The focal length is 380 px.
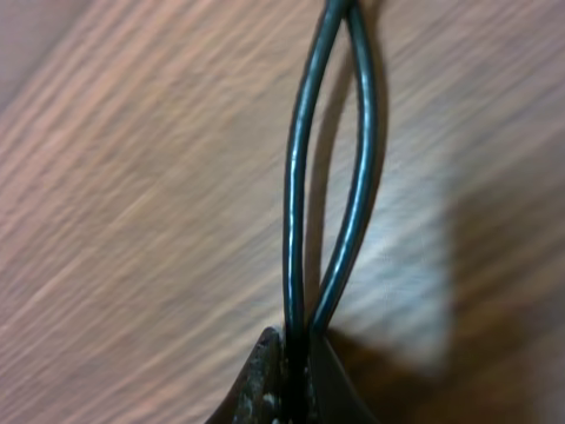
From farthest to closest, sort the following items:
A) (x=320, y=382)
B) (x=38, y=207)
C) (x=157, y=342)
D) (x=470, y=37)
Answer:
(x=38, y=207) > (x=157, y=342) > (x=470, y=37) > (x=320, y=382)

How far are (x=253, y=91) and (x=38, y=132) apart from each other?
0.326 feet

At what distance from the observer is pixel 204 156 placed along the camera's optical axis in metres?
0.122

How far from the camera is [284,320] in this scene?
0.105 m

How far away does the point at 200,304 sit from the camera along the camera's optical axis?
117mm

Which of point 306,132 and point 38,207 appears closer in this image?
point 306,132

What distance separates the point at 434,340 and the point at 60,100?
159mm

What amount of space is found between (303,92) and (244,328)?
0.067m

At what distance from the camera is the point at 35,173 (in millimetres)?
157

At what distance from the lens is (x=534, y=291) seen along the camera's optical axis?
0.081 metres

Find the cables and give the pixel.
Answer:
(297,177)

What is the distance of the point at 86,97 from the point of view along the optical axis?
0.149m

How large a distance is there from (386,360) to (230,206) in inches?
2.40

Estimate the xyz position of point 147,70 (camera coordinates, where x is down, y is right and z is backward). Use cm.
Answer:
(-5.0, -4.7, -13.6)

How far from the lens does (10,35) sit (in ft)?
0.518

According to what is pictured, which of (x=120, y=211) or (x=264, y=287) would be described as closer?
(x=264, y=287)

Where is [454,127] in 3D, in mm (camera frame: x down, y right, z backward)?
(-21, 42, -91)

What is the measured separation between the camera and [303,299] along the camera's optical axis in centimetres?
9.8
